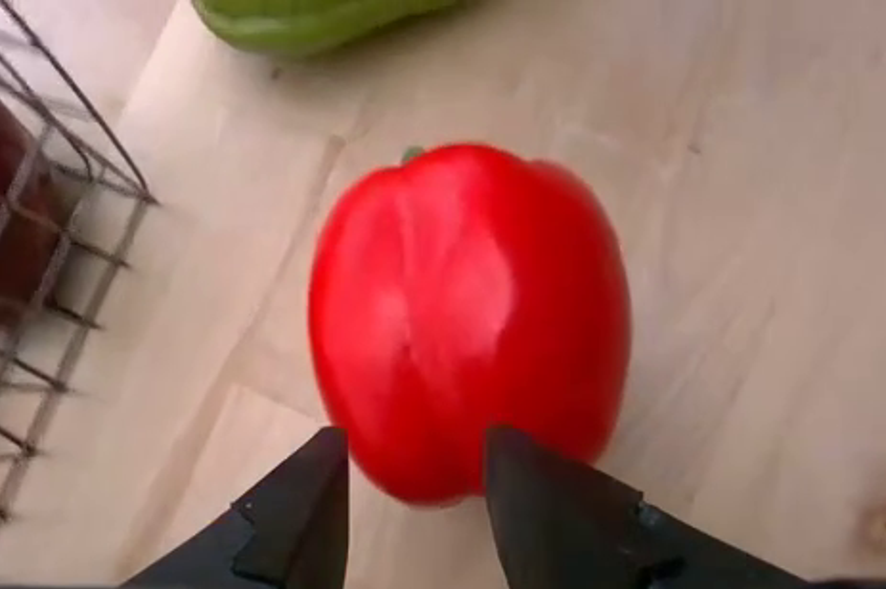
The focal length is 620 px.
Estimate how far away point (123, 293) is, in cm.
22.8
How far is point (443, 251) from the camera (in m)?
0.13
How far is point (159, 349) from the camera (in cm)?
22.0
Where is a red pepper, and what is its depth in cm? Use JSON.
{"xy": [469, 289], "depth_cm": 12.2}
